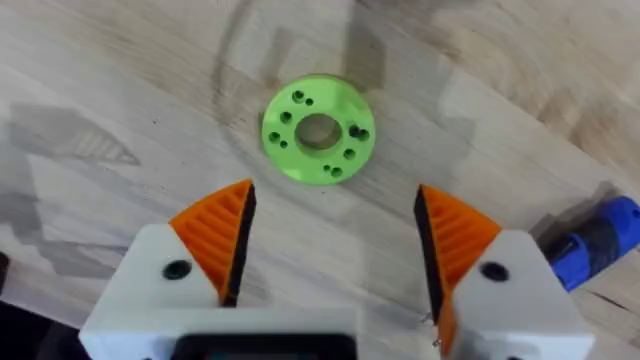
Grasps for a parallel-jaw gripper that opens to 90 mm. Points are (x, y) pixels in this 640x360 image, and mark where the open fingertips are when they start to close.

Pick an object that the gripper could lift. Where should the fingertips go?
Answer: [[315, 119], [343, 193]]

